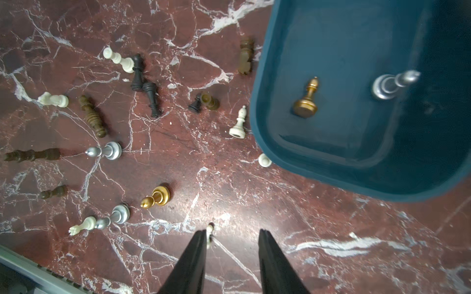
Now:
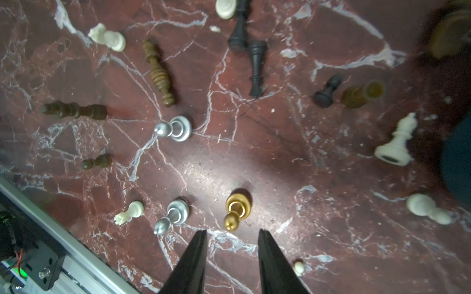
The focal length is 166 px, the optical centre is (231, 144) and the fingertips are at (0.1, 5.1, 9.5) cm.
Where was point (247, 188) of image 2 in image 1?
[166, 181]
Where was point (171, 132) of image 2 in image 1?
[101, 152]
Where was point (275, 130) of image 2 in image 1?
[175, 135]
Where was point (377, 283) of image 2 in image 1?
[260, 223]
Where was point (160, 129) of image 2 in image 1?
[90, 151]
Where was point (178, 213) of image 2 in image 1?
[119, 214]
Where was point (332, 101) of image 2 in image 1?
[200, 109]
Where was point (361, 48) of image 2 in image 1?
[210, 75]
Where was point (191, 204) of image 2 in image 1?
[130, 206]
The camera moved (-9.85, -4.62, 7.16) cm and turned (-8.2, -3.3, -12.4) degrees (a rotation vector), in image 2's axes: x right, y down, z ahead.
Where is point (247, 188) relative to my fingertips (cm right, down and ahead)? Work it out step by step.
Same point in image 1: (166, 181)
Lens distortion: small
Corrected for the turn = (166, 181) rotated by (8.2, 3.3, 12.4) degrees = (174, 143)
Parallax in x = 174 − 247 = -73 px
Pixels from centre = 174 − 231 = -57 px
Depth = (focal length × move right − pixels from centre × move ahead) / parallax = (166 × (-9.85) − (-57) × 7.16) / (-73) = (-1635.1 − (-408.12)) / (-73) = -1226.98 / (-73) = 16.8 cm
Right of the camera ≈ 1.6 cm
Down from the camera ≈ 4.2 cm
From the fingertips = (right, down, depth) − fingertips = (1.6, 4.2, 16.8) − (0.1, 5.1, 9.5) = (1.5, -0.9, 7.3) cm
Between the fingers? no
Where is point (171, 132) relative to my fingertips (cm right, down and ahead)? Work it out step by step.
Same point in image 1: (101, 152)
Lens distortion: small
Corrected for the turn = (101, 152) rotated by (8.2, 3.3, 12.4) degrees = (118, 102)
Parallax in x = 118 − 171 = -53 px
Pixels from centre = 118 − 231 = -113 px
Depth = (focal length × move right − pixels from centre × move ahead) / parallax = (166 × (-9.85) − (-113) × 7.16) / (-53) = (-1635.1 − (-809.08)) / (-53) = -826.02 / (-53) = 15.6 cm
Right of the camera = (x − centre x) × depth / focal length = (171 − 231) × 15.6 / 166 = -5.6 cm
Down from the camera = (y − centre y) × depth / focal length = (132 − 144) × 15.6 / 166 = -1.1 cm
From the fingertips = (right, down, depth) − fingertips = (-5.6, -1.1, 15.6) − (0.1, 5.1, 9.5) = (-5.7, -6.2, 6.1) cm
Between the fingers? no
